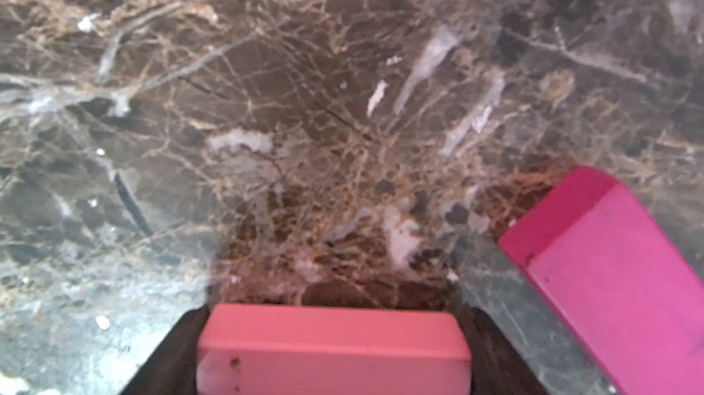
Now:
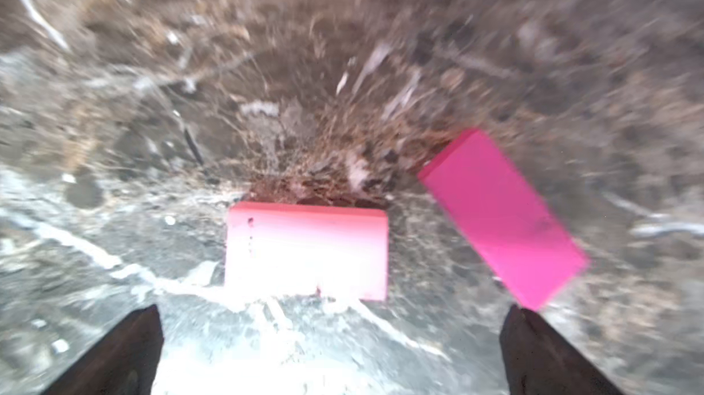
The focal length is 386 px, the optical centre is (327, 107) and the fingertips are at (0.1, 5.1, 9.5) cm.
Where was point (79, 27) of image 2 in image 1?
out of view
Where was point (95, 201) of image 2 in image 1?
out of view
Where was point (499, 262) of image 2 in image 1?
[640, 393]
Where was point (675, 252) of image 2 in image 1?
out of view
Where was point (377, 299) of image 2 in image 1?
out of view
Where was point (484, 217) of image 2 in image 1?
[618, 325]
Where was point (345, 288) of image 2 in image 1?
out of view
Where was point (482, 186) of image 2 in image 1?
[621, 276]
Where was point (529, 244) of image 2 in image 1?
[687, 366]
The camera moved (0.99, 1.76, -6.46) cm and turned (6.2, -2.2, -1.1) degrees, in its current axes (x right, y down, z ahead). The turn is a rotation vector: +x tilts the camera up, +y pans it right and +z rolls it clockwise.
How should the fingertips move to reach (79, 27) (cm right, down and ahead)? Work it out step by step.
In image 1: out of view, so can't triangulate
Estimated depth ≈ 16.4 cm
Right of the camera ≈ -10.6 cm
Down from the camera ≈ -3.2 cm
From the fingertips = (right, down, depth) - fingertips = (-10.6, -3.2, 16.4) - (0.1, 5.1, 9.5) = (-10.7, -8.3, 6.9) cm
Between the fingers? no
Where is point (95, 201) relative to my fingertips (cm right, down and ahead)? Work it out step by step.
In image 1: out of view, so can't triangulate
Estimated depth ≈ 16.2 cm
Right of the camera ≈ -9.8 cm
Down from the camera ≈ 3.7 cm
From the fingertips = (right, down, depth) - fingertips = (-9.8, 3.7, 16.2) - (0.1, 5.1, 9.5) = (-9.9, -1.4, 6.7) cm
Between the fingers? no
